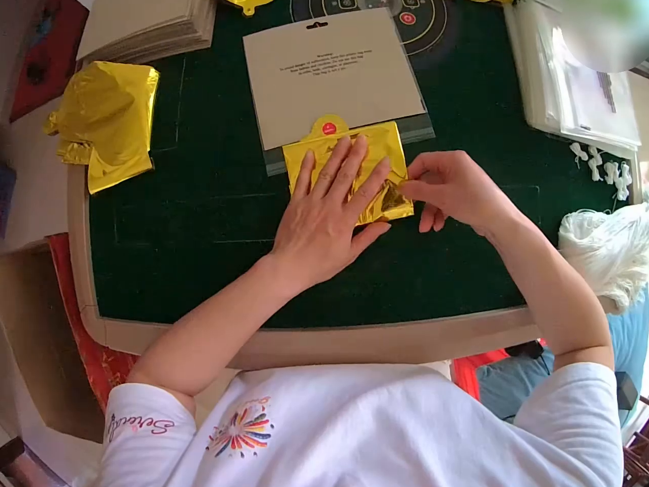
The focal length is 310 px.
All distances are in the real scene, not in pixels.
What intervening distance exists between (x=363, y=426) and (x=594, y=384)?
0.738 feet

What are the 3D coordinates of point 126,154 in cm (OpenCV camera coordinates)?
(-24.4, -10.3, 31.4)

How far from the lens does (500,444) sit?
0.186 m

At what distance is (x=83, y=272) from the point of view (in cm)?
35.3

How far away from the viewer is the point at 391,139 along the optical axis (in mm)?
314

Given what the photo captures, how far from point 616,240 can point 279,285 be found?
0.435 m

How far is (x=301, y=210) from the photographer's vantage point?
1.039ft

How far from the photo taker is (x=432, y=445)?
0.205 m

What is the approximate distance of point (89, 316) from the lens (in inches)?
14.09

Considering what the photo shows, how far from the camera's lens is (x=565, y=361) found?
9.89 inches

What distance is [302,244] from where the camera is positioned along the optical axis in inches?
12.01

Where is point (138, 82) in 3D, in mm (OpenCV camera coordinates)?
(-247, -203, 314)

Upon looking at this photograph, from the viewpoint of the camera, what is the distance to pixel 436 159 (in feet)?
0.964

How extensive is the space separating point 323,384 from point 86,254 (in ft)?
1.194

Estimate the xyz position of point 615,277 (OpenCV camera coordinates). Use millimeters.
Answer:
(440, 62, 318)

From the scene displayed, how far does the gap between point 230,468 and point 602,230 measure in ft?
1.627
